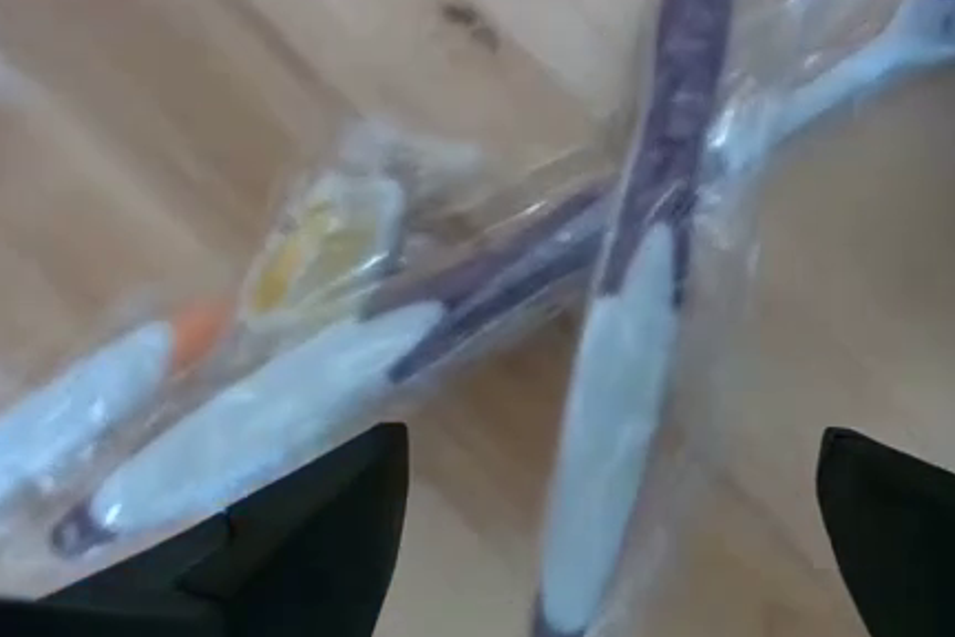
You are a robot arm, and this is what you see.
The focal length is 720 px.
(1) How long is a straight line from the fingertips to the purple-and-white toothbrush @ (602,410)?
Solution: About 0.7 cm.
